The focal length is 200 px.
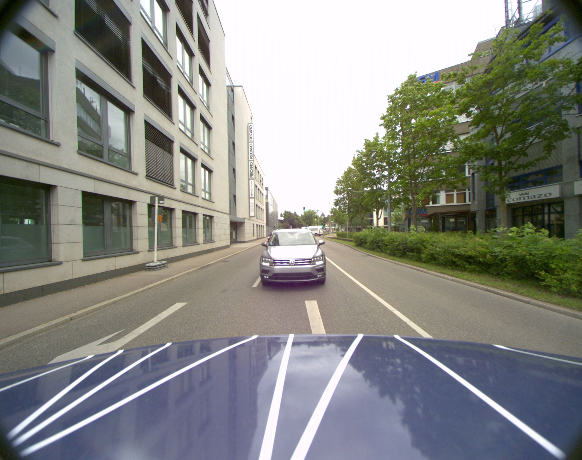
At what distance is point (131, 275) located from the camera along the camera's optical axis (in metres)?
7.68

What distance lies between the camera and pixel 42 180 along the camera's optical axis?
5.02 m

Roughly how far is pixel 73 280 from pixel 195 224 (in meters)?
7.88

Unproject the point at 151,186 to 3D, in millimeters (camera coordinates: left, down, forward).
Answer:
(6183, -2024, 8970)

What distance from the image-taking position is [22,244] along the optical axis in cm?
482

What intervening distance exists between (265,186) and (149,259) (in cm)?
4155

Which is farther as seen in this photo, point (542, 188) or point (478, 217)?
point (478, 217)

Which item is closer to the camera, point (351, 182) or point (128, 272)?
point (128, 272)

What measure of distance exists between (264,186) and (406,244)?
4010cm

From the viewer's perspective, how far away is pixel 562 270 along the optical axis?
14.1 ft

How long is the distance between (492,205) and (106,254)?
2639 cm

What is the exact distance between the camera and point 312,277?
5047 mm

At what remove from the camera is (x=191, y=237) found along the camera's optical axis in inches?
500

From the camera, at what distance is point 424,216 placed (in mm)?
26665

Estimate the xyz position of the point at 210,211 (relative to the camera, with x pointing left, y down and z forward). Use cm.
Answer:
(613, -152, 1537)

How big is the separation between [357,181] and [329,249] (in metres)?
14.5

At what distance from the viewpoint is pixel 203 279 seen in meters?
7.73

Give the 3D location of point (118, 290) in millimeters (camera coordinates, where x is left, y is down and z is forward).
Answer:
(5152, 1722, 6050)

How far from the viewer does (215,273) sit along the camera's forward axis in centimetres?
868

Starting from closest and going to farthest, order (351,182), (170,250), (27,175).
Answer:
(27,175) → (170,250) → (351,182)

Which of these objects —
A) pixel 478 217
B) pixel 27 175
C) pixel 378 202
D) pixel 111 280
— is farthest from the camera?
pixel 378 202

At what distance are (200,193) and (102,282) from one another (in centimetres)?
830

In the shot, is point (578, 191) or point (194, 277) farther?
point (578, 191)
